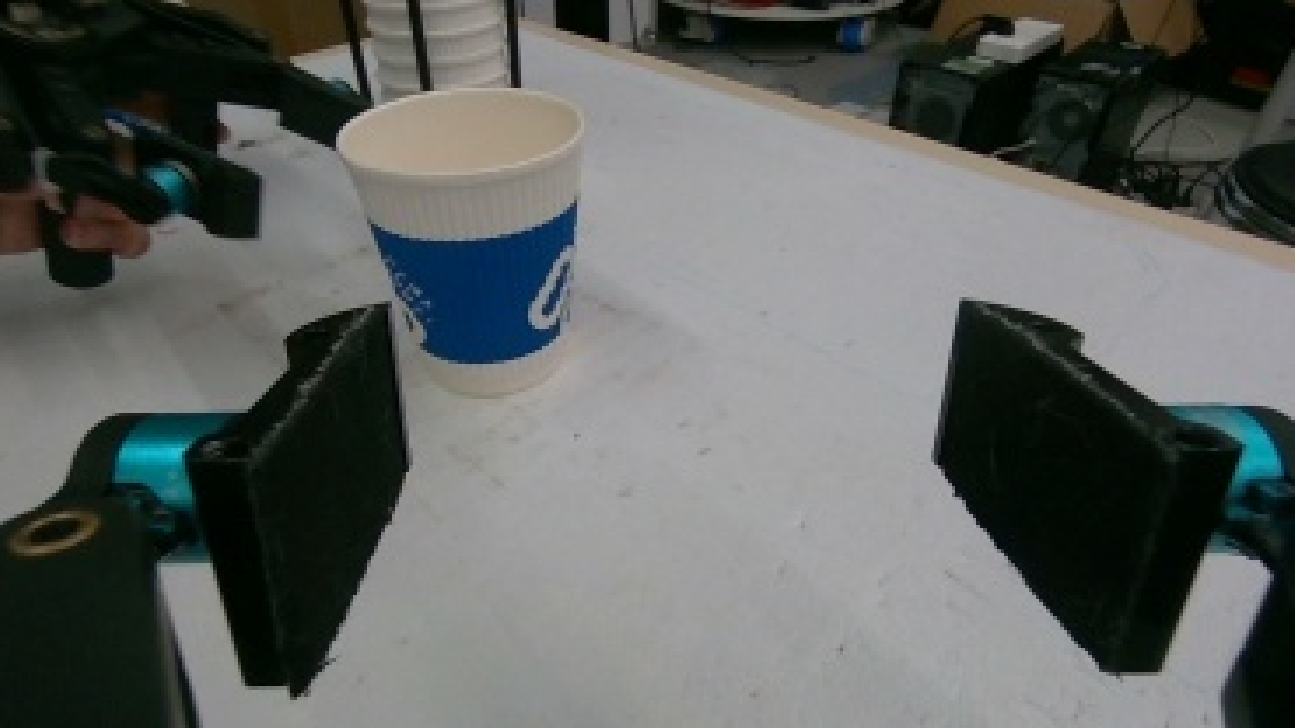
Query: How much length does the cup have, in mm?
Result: Approx. 108 mm.
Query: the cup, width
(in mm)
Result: Approx. 65 mm.
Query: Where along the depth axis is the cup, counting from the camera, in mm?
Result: Approx. 234 mm.
